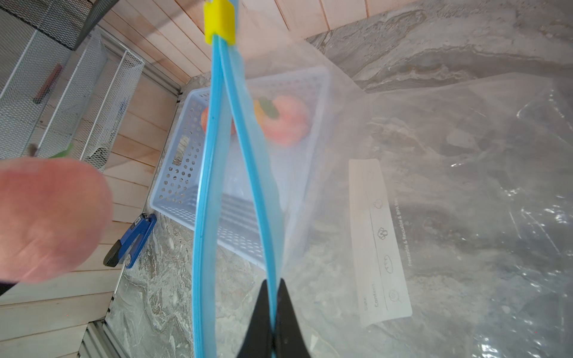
Question: Let me know the depth of point <46, 337>. (Unit: cm) No need to be exact.
Answer: 52cm

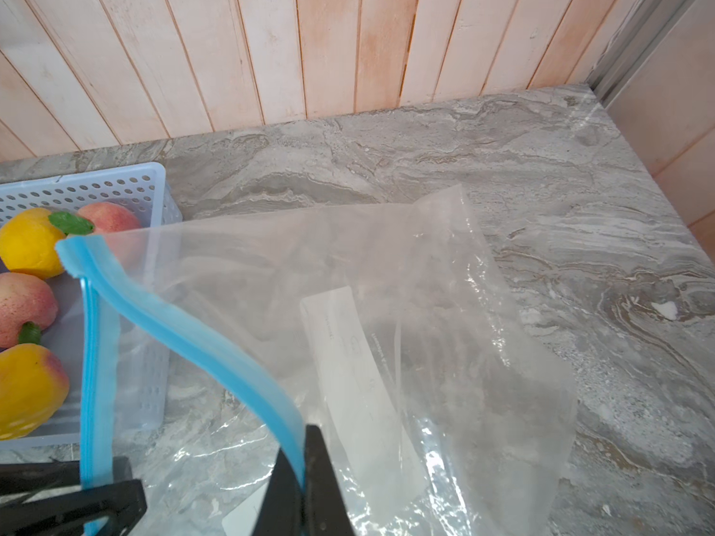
Question: Let me know the depth of point <203, 463>. (Unit: cm) No need to be exact.
Answer: 28cm

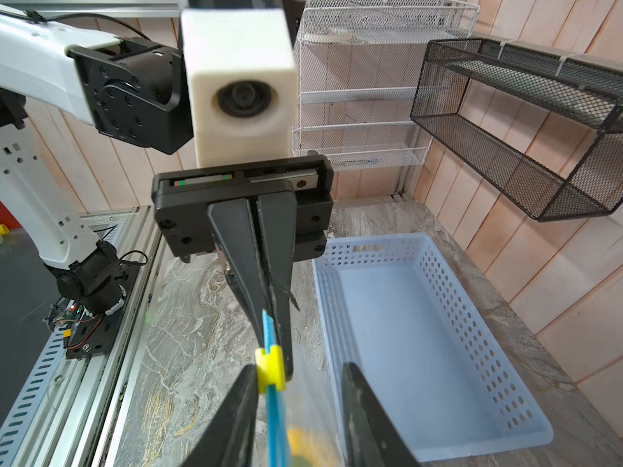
Question: Let me know the depth of point <99, 442>. (Unit: cm) No need to be exact.
Answer: 37cm

